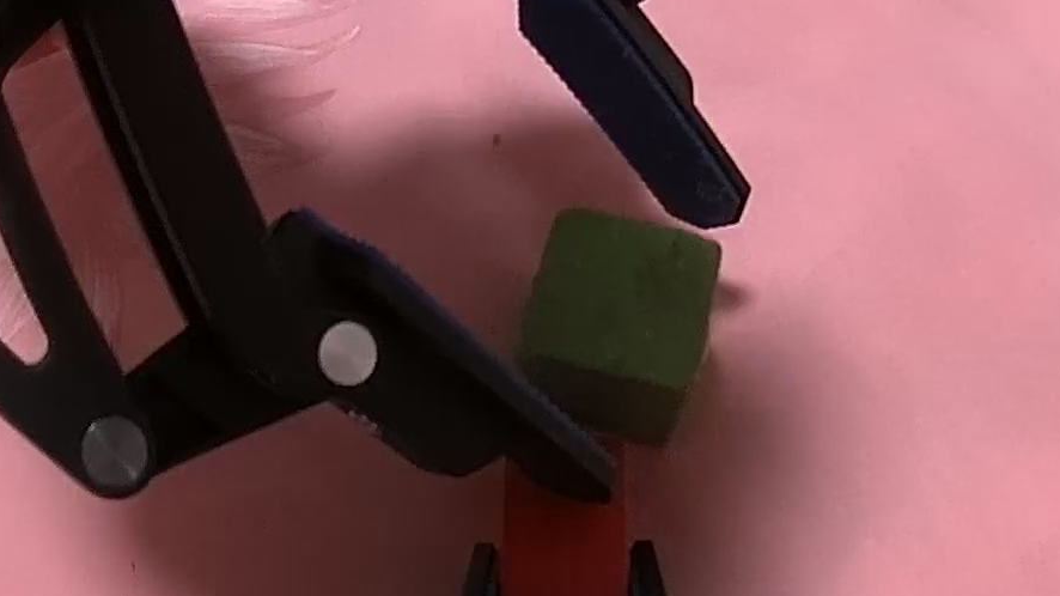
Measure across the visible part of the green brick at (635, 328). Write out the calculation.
Physical size ≈ 2.8 cm
Endpoints: (528, 299), (705, 348)
Size in pixels = √((705 - 528)² + (348 - 299)²) = 184 px
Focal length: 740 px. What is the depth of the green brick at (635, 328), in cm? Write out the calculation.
Distance from the camera = focal length · physical size / size in pixels = 740 · 2.8 / 184 = 11.3 cm
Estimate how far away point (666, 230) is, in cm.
11.6
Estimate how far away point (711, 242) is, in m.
0.116
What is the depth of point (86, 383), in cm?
6.0
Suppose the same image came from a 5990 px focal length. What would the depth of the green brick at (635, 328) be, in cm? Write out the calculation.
Distance from the camera = focal length · physical size / size in pixels = 5990 · 2.8 / 184 = 91.2 cm
